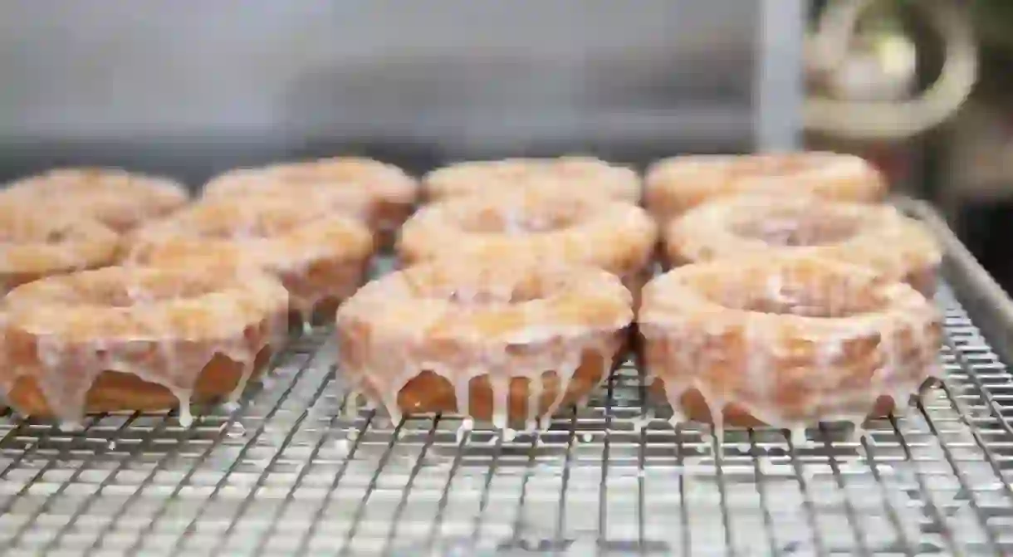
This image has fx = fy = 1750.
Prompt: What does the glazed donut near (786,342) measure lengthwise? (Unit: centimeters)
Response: 8.9

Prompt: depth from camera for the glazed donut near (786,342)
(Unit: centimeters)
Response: 51.6

